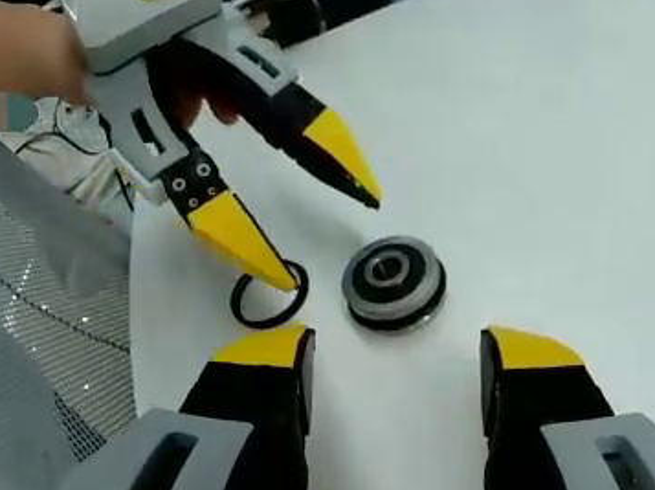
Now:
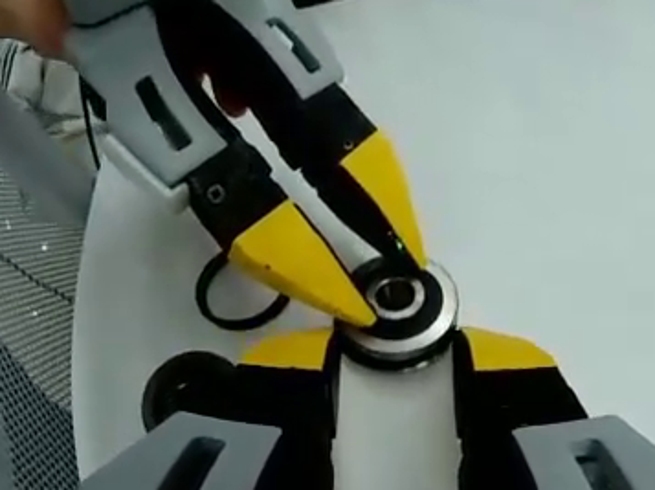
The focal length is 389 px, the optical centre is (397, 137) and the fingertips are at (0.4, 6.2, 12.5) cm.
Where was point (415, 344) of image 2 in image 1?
[406, 304]
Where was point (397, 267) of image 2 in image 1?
[387, 245]
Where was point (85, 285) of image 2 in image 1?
[136, 315]
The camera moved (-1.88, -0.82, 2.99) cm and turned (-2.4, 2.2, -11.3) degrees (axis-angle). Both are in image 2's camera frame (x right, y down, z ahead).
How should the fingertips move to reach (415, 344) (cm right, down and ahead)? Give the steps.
Same point in image 1: (406, 304)
Lens distortion: too large to triangulate
Estimated depth ≈ 10.8 cm
Right of the camera ≈ 0.6 cm
Down from the camera ≈ 6.4 cm
Offset = (right, down, depth) − fingertips = (0.6, 6.4, 10.8) − (0.4, 6.2, 12.5) = (0.2, 0.2, -1.7) cm
Between the fingers? yes
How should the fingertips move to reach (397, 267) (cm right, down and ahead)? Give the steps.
Same point in image 1: (387, 245)
Lens distortion: small
Without the rotation = (387, 245) rotated by (2.4, -2.2, 11.3) degrees = (353, 223)
Shift in x = 353 − 397 = -44 px
Pixels from centre = 353 − 397 = -44 px
Depth = (focal length × move right − pixels from centre × move ahead) / shift = (389 × (-1.88) − (-44) × 2.99) / (-44) = (-731.32 − (-131.56)) / (-44) = -599.76 / (-44) = 13.6 cm
Right of the camera ≈ 0.0 cm
Down from the camera ≈ 4.7 cm
Offset = (right, down, depth) − fingertips = (0.0, 4.7, 13.6) − (0.4, 6.2, 12.5) = (-0.4, -1.5, 1.1) cm
Between the fingers? maybe
